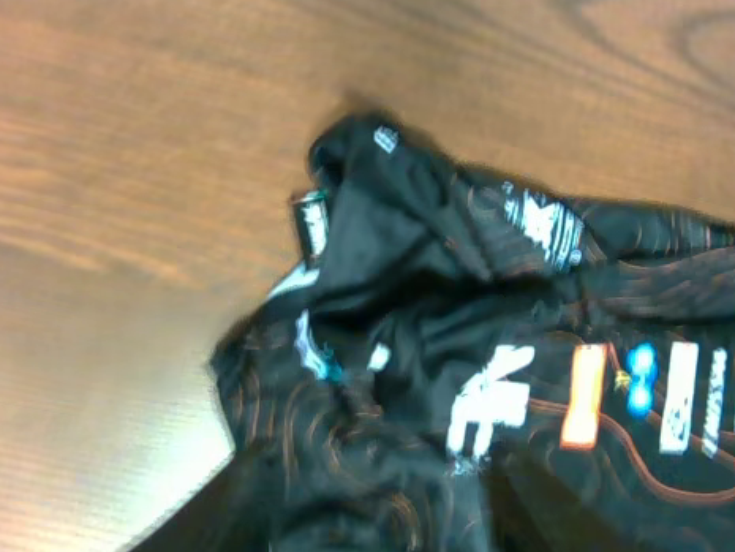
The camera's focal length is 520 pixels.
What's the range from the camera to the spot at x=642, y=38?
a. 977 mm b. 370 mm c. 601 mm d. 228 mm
b. 370 mm
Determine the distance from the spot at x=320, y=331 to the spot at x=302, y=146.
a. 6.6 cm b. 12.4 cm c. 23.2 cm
b. 12.4 cm
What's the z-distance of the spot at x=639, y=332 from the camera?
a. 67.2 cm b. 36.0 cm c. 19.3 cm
b. 36.0 cm
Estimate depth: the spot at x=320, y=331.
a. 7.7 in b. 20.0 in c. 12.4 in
c. 12.4 in
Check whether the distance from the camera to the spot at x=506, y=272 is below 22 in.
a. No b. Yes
b. Yes
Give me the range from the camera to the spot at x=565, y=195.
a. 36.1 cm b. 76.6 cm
a. 36.1 cm
